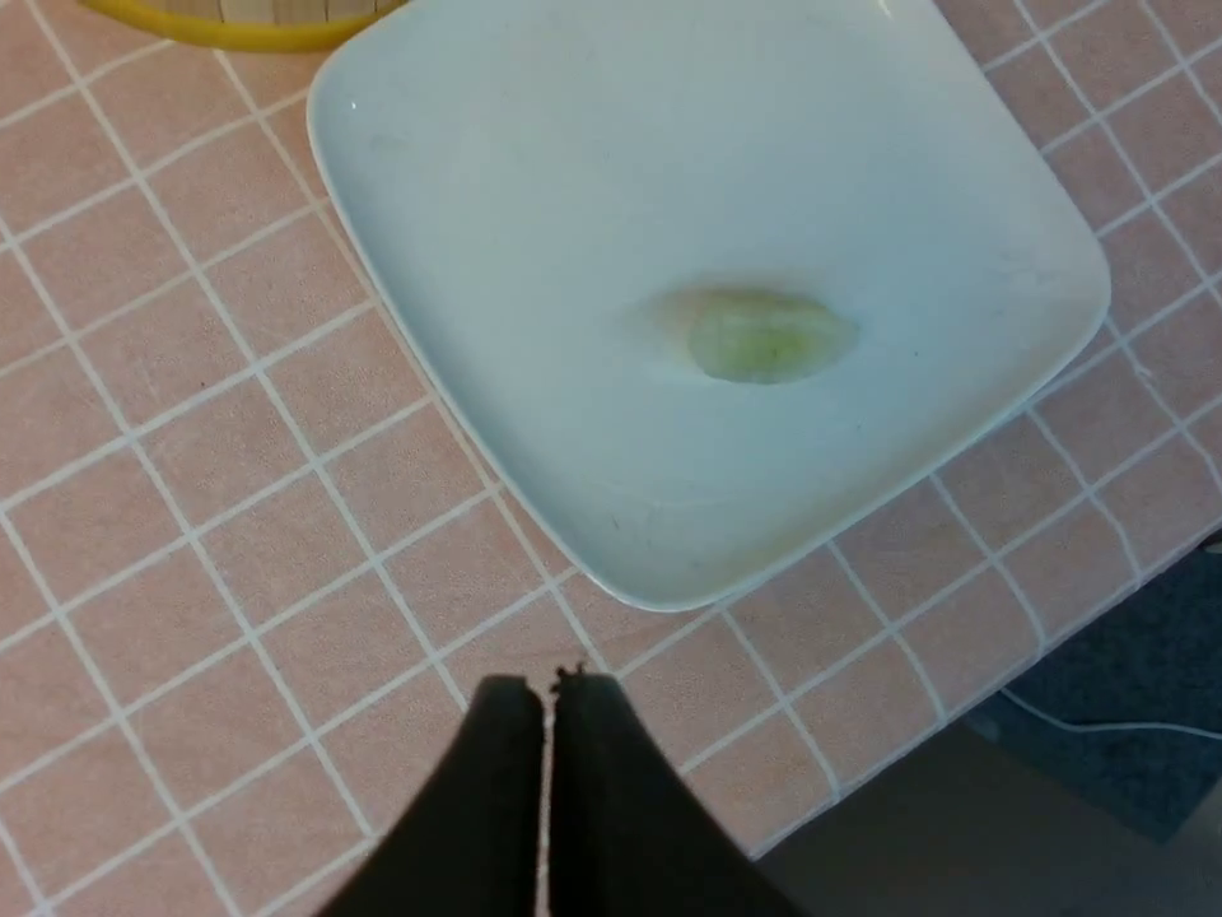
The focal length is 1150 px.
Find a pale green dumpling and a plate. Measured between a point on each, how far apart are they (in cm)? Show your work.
Pale green dumpling: at (766, 339), depth ≈ 39.6 cm
Plate: at (597, 154), depth ≈ 42.3 cm
Gap across the image ≈ 9.1 cm
Depth gap = 42.3 - 39.6 = 2.7 cm
Straight-line distance = √(gap across the image² + depth gap²) = √(9.1² + 2.7²) = 9.5 cm
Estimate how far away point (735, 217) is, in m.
0.427
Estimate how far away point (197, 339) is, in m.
0.396
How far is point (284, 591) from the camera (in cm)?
38.7
